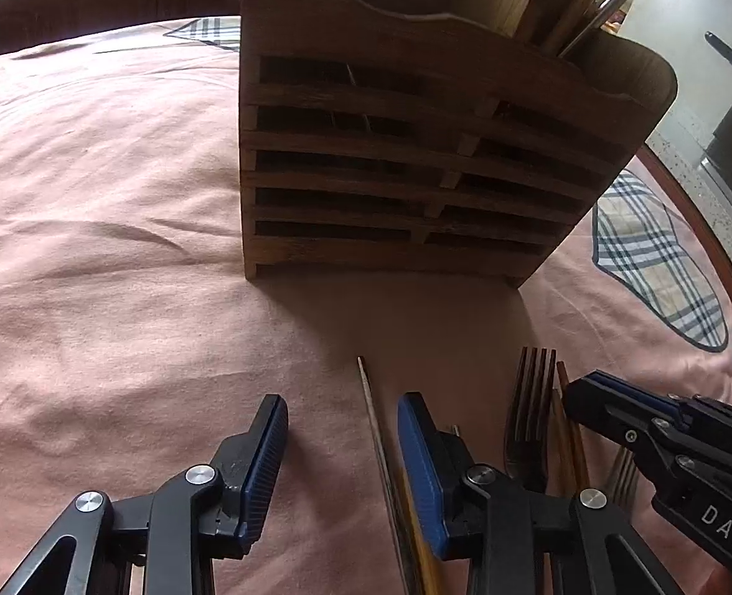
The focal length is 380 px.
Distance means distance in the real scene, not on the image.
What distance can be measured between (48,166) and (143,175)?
7.1 cm

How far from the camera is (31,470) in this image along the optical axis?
0.083 metres

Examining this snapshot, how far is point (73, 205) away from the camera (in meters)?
0.146

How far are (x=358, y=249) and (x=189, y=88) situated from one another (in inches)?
7.46

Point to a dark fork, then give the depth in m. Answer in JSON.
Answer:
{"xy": [534, 388], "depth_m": 0.149}

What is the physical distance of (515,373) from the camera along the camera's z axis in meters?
0.161

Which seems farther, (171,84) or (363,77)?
(171,84)

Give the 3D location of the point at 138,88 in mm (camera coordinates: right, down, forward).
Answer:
(-161, -154, 212)

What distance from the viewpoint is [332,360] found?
14.2 cm

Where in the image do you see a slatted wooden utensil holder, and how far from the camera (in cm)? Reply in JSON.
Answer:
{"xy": [408, 145], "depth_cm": 11.0}

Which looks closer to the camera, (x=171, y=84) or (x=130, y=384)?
(x=130, y=384)

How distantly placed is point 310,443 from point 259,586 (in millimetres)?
53

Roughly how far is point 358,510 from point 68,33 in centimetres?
133.3

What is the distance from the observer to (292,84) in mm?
88

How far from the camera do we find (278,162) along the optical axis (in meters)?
0.112

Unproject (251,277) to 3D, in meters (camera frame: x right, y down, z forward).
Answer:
(-0.047, -0.008, 0.153)

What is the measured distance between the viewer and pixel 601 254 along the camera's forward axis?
23.4 cm

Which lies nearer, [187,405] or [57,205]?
[187,405]

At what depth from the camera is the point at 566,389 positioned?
0.147 meters

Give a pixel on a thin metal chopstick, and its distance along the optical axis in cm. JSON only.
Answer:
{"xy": [367, 395], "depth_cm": 13.7}

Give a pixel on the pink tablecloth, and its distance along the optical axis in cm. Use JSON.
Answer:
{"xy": [77, 270], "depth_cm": 12.9}
